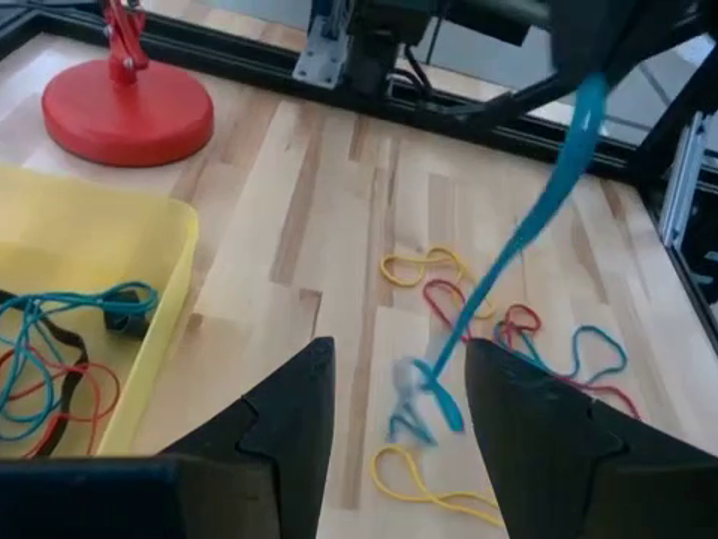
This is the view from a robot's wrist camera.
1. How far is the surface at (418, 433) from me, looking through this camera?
Around 31.8cm
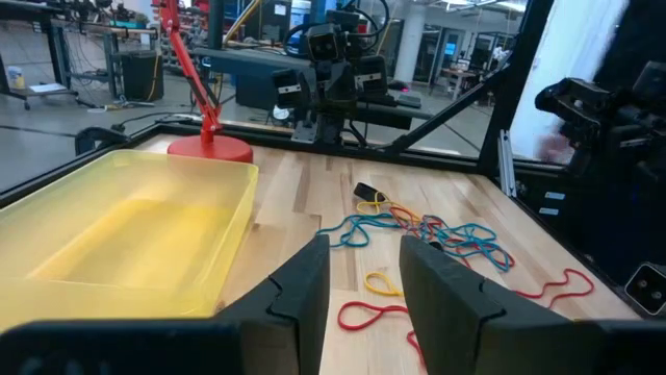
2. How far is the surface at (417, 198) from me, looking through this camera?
Around 44.0cm
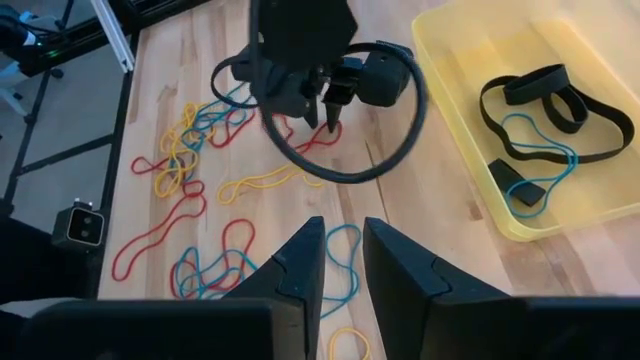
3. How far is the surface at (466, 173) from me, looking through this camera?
Around 33.1cm
